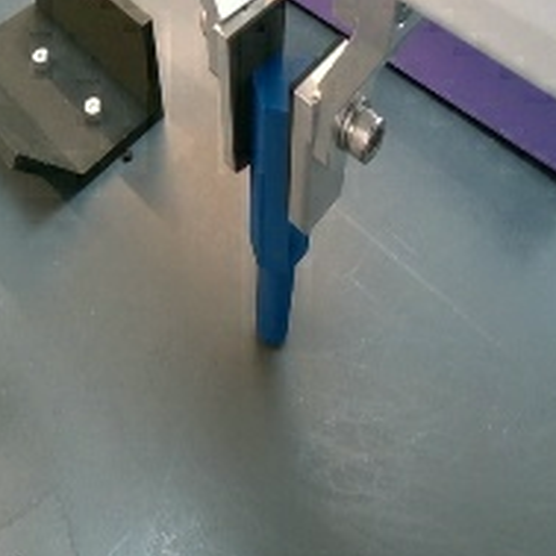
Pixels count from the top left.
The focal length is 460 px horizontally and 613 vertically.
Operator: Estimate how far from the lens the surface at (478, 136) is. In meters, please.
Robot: 0.276 m.
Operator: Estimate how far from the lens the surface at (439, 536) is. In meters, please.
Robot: 0.181 m.
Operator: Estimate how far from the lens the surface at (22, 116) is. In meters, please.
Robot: 0.243 m.
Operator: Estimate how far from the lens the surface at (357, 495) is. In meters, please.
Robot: 0.186 m.
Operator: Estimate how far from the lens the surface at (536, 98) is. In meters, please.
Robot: 0.248 m.
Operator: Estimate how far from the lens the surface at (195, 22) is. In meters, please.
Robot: 0.306 m.
